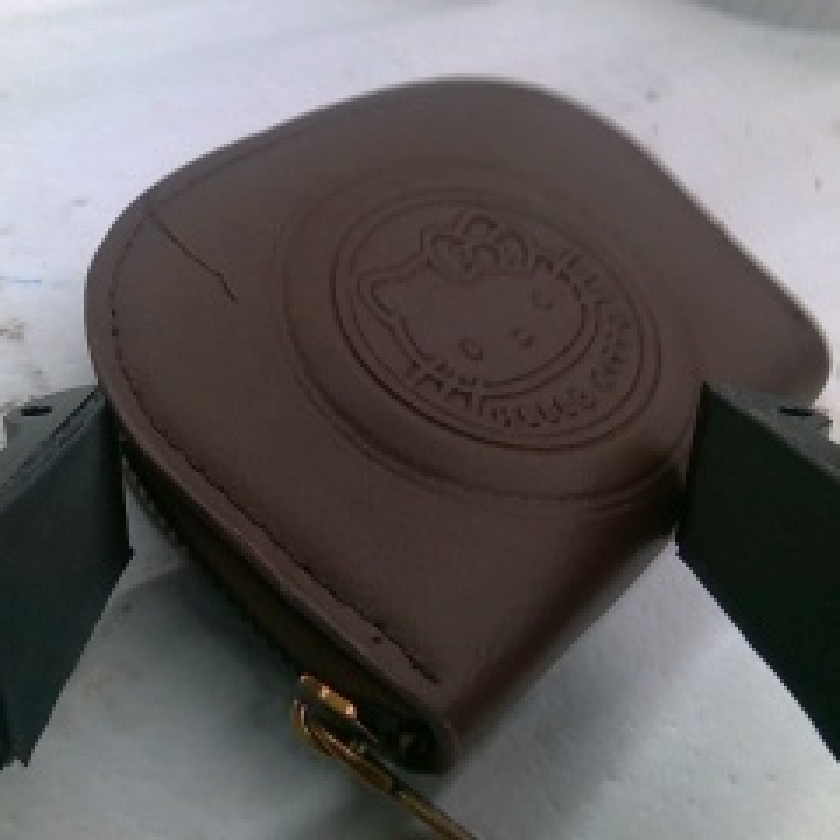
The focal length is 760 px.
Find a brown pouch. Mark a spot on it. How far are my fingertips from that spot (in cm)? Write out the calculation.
Where the fingertips would meet: pixel (401, 470), depth ≈ 11.4 cm
Brown pouch: pixel (425, 302), depth ≈ 9.6 cm
Forward = object depth − fingertip depth = 9.6 − 11.4 = -1.8 cm
Right of the fingertips ≈ 0.2 cm
Down from the fingertips ≈ -2.2 cm
Total distance = √(forward² + right² + down²) = √((-1.8)² + 0.2² + (-2.2)²) = 2.8 cm
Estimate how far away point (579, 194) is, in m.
0.12
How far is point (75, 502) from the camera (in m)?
0.08
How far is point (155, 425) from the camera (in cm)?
8.5
